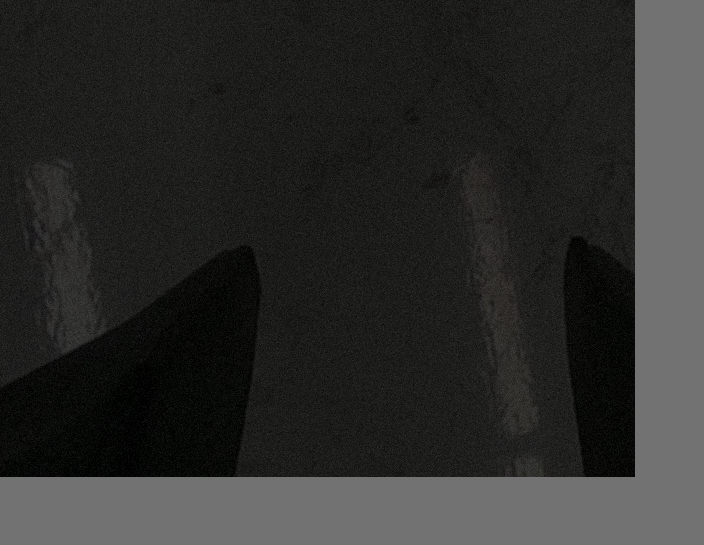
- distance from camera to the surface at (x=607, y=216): 13.8 in
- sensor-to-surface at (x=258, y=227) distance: 13.2 in
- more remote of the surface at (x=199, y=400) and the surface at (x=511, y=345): the surface at (x=511, y=345)
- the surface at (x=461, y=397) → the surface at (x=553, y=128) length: 4.2 in
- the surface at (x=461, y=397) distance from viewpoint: 13.8 in
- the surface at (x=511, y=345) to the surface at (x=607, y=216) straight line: 2.5 in
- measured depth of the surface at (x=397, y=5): 13.2 in
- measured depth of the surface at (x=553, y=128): 13.6 in
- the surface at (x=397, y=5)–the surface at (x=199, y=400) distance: 9.8 in
